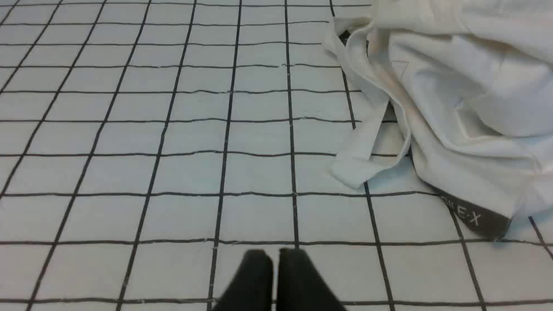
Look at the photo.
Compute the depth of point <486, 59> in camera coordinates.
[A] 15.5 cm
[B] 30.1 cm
B
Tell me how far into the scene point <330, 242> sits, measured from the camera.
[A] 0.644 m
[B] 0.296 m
B
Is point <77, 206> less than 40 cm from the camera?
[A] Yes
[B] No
A
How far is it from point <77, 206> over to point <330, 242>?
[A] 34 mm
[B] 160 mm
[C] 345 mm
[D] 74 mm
B
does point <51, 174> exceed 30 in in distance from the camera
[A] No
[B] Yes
A
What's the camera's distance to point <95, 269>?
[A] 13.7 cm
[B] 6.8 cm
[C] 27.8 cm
C
